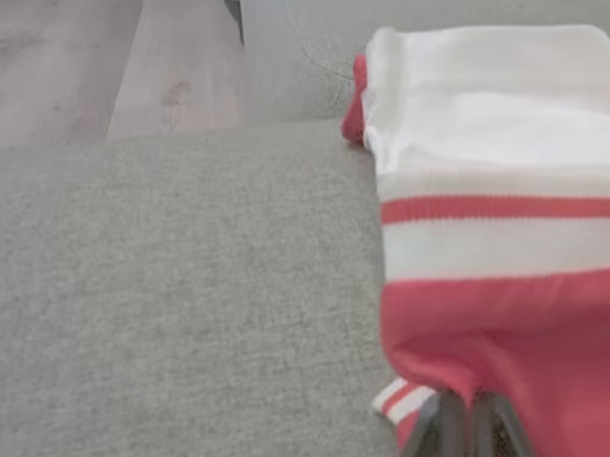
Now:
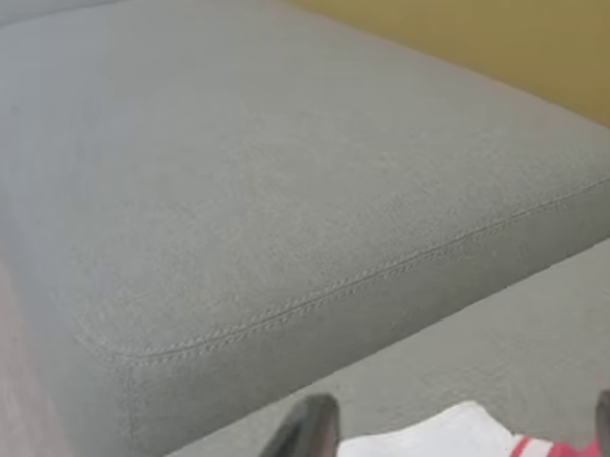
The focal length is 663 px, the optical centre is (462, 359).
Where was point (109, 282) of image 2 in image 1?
[342, 21]
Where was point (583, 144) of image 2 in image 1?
out of view
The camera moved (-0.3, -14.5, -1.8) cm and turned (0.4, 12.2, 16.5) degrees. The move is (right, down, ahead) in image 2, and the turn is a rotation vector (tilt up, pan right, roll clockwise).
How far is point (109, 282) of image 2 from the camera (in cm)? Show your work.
Match in image 1: (342, 21)
Lens distortion: small
Corrected for the turn = (342, 21) rotated by (-0.4, -12.2, -16.5) degrees = (90, 73)
Parallax in y = 73 - 282 = -209 px
Pixels from centre = 73 - 359 = -286 px
Depth = (focal length * move down - pixels from centre * move ahead) / parallax = (663 * (-14.5) - (-286) * (-1.8)) / (-209) = (-9613.5 - 514.8) / (-209) = -10128.3 / (-209) = 48.5 cm
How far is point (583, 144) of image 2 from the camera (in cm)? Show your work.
Match in image 1: out of view, so can't triangulate
Estimated depth ≈ 62.9 cm
